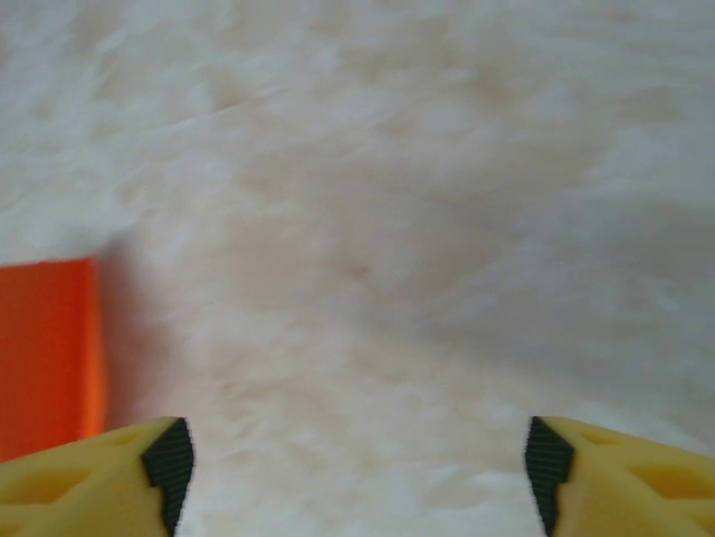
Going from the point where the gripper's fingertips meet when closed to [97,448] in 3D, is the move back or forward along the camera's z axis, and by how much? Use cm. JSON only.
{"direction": "back", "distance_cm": 1.7}

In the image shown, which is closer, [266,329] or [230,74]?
[266,329]

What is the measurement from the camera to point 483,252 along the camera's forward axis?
228 mm

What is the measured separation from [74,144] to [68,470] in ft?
0.920

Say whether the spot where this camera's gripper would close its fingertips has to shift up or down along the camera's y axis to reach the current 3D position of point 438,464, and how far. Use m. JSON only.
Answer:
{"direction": "down", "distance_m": 0.054}

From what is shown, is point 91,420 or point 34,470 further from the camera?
point 91,420

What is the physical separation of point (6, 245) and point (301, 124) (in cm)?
19.8

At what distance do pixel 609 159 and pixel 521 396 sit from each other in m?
0.134

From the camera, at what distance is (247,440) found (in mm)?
218

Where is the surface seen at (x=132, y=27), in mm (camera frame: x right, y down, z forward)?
(-158, -173, 306)

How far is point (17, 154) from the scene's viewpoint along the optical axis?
0.289m

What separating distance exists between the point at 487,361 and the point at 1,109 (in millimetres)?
358

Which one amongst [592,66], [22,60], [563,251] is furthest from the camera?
[22,60]

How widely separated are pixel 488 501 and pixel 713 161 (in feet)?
0.670

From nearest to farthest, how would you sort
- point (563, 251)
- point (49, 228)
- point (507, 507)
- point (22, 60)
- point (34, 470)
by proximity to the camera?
point (34, 470) < point (507, 507) < point (563, 251) < point (49, 228) < point (22, 60)

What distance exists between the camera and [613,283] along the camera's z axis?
0.214 m

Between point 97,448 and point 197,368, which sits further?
point 197,368

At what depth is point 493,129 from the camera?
0.246 meters

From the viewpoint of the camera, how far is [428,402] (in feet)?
0.694

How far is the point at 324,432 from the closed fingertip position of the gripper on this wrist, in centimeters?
12.9

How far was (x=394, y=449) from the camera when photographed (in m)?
0.208

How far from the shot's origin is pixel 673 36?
0.245m

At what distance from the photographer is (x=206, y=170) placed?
265mm

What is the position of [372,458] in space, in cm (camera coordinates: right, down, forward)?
(0.7, 8.8, 20.8)

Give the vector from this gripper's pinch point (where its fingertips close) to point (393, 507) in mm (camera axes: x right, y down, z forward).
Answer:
(16, 72, 108)

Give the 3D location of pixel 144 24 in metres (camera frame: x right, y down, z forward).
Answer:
(-0.150, -0.175, 0.305)

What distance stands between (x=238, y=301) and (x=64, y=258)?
0.116 m
